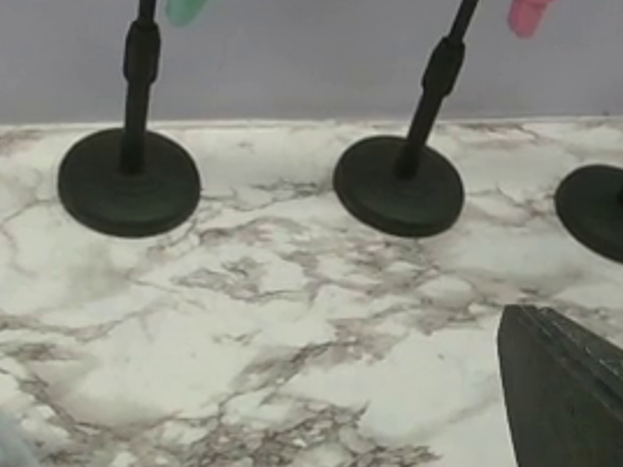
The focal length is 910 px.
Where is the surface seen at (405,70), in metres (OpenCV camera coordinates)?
(0.083, -0.145, 0.811)

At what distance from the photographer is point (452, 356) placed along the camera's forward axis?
659 millimetres

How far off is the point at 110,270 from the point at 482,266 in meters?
0.291

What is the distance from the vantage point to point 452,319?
68.3 centimetres

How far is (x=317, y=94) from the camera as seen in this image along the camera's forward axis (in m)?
0.804

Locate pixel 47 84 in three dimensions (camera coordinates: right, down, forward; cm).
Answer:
(-21.1, -11.9, 71.9)

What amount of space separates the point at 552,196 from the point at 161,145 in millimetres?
343

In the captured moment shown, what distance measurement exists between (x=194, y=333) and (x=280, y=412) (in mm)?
83

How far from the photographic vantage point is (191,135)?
2.517ft

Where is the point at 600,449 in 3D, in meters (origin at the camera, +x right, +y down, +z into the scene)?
(0.034, 0.025, 0.107)

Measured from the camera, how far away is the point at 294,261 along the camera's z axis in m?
0.692

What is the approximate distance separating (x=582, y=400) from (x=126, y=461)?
0.478 metres

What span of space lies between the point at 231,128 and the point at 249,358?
23.8cm

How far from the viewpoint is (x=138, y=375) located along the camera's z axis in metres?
0.594

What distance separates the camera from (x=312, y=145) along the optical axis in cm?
78.8

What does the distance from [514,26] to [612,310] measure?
239 mm

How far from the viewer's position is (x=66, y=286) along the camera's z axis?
2.071 feet

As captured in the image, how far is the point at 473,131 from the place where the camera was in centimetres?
85.0
